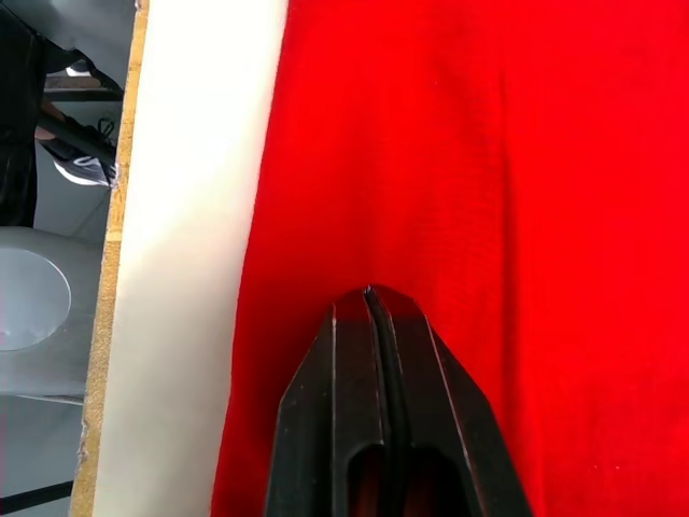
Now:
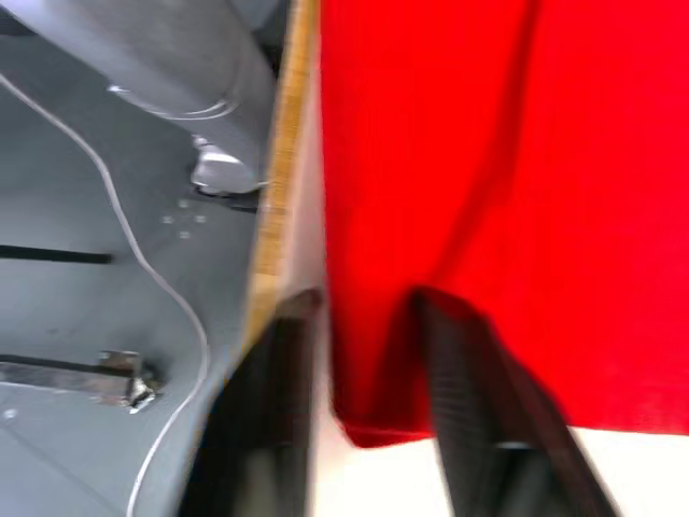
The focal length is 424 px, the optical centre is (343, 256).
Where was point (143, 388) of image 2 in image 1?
out of view
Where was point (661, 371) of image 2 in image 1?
out of view
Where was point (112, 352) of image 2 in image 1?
out of view
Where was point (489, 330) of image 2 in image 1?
on the gripper
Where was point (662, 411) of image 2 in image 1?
out of view
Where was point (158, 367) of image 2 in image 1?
out of view
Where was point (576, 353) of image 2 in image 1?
out of view
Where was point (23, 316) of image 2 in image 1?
out of view
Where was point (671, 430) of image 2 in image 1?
out of view
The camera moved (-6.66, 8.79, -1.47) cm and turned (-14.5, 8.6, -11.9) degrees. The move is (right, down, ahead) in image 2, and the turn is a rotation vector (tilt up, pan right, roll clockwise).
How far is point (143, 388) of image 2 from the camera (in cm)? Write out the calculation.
Same point in image 1: out of view, so can't triangulate
Depth ≈ 72.8 cm
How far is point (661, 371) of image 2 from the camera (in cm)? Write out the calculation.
Same point in image 1: out of view, so can't triangulate
Depth ≈ 9.8 cm
